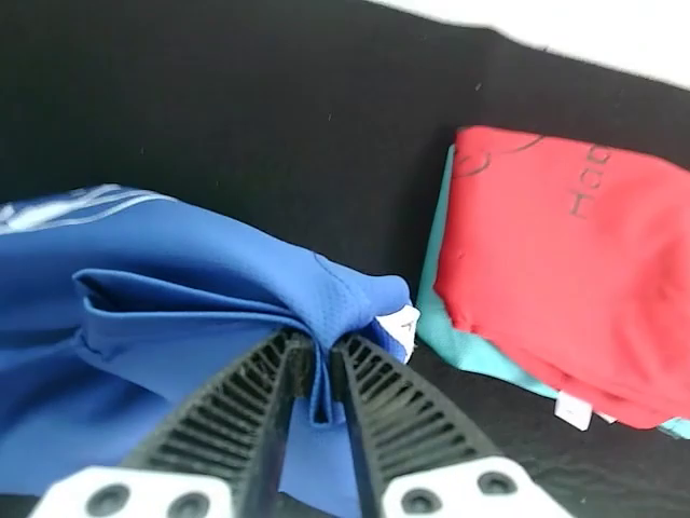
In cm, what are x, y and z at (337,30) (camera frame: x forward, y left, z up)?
(35.5, 0.1, 15.9)

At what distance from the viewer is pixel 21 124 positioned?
30.0 cm

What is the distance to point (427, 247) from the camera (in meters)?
0.309

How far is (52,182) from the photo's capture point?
291 mm

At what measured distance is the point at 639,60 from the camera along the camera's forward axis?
0.367m

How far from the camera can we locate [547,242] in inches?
10.48

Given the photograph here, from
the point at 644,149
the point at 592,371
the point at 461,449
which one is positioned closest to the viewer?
the point at 461,449

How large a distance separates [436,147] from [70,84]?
241mm

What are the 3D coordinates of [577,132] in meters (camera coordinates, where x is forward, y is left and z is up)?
(0.352, -0.170, 0.085)

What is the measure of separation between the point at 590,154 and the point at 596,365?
0.122m

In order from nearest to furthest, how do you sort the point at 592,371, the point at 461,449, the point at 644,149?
the point at 461,449, the point at 592,371, the point at 644,149

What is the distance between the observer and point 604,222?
273 mm

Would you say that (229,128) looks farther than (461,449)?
Yes

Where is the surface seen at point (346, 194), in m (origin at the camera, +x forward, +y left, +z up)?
(0.314, -0.005, 0.036)

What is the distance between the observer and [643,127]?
0.361 metres

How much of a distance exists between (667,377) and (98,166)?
0.332m

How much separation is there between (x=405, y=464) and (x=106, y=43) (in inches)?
13.49

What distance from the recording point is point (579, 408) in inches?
9.69

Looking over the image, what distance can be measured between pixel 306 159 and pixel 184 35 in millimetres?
124

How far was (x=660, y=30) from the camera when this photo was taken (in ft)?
1.152

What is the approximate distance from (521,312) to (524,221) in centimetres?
5.2

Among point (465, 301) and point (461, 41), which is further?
point (461, 41)

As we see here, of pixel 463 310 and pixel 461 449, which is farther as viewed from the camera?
pixel 463 310
